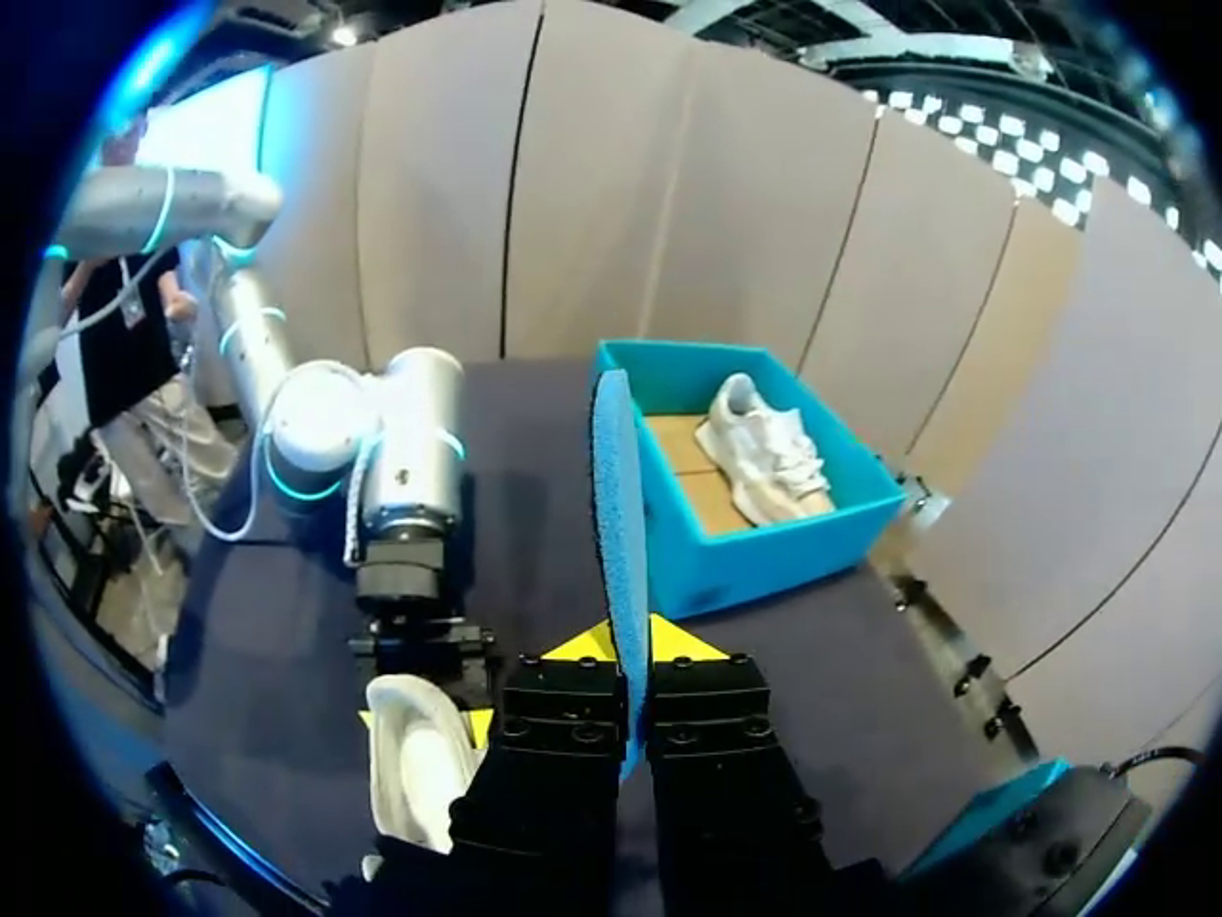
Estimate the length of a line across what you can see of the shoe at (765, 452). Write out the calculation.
Real size ≈ 12.8 cm
Edge pixels: (726, 476), (803, 430)
Size in pixels = √((803 - 726)² + (476 - 430)²) = 90 px
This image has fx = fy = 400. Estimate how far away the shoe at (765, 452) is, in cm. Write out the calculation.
Depth = focal length · real size / size in pixels = 400 · 12.8 / 90 = 56.9 cm
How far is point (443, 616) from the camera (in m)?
0.285
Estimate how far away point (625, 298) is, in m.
1.647
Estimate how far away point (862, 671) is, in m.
0.382
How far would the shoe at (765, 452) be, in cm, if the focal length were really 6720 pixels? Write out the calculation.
Depth = focal length · real size / size in pixels = 6720 · 12.8 / 90 = 955.7 cm
